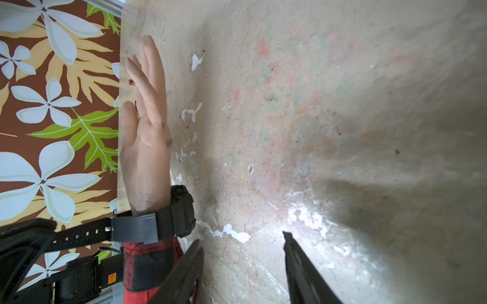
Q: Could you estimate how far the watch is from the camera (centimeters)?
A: ~17.2 cm
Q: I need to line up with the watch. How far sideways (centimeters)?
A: left by 7.9 cm
